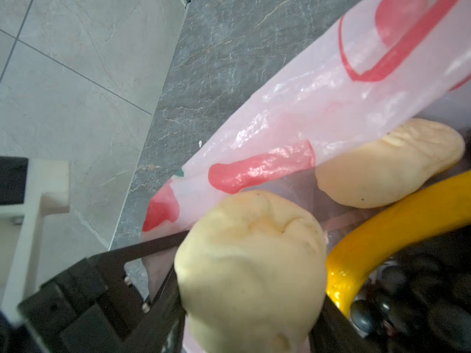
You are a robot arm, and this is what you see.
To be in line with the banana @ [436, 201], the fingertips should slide 113 millimetres to the right.
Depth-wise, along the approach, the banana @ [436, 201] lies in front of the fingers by 35 millimetres.
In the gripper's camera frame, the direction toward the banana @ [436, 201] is up.
